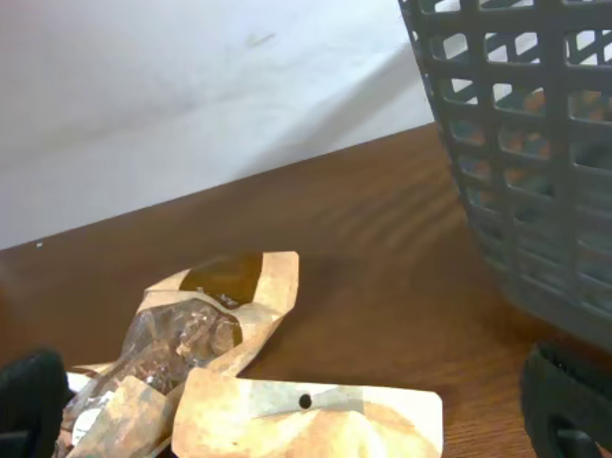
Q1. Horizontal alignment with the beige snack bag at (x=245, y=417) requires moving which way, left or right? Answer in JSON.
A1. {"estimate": "left"}

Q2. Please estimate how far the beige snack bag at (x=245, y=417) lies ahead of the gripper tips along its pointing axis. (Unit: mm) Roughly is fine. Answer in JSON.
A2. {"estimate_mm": 106}

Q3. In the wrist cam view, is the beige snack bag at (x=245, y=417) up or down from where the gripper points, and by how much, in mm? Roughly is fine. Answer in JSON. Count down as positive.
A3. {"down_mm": 146}

